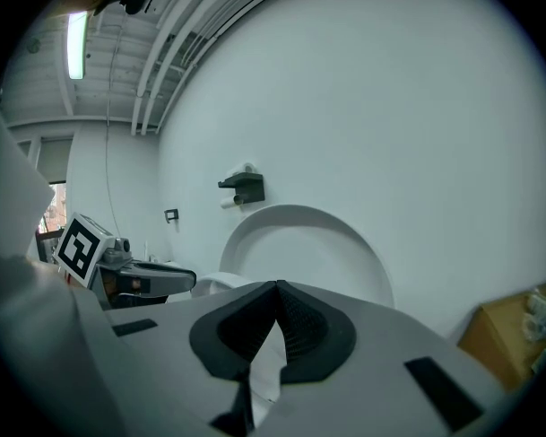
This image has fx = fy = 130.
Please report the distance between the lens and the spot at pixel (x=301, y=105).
359 mm
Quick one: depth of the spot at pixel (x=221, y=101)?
611 mm
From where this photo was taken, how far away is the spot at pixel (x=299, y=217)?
216 mm
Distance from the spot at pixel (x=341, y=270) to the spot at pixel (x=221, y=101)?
954 mm
